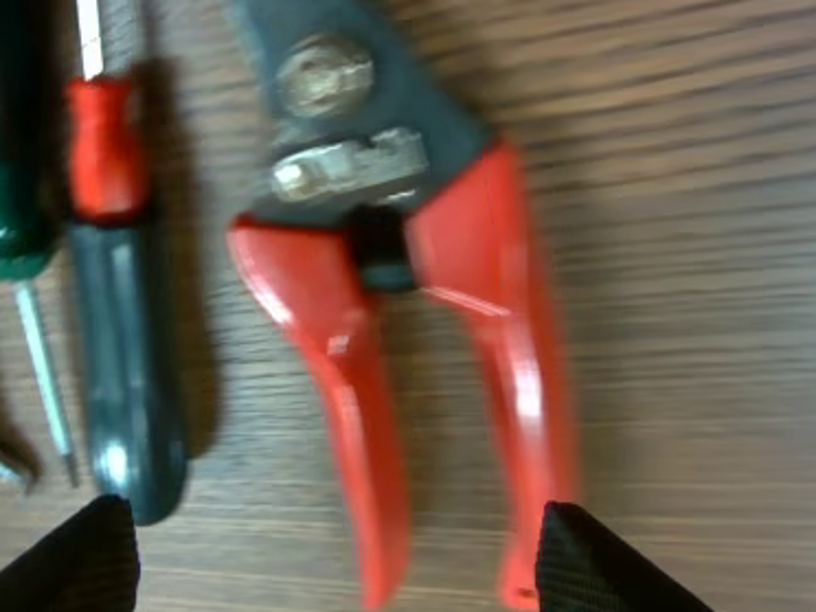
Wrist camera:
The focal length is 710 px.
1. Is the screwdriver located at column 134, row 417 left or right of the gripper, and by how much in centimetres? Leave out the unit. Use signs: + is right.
-4.1
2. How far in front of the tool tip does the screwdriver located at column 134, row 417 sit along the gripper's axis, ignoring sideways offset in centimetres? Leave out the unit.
4.7
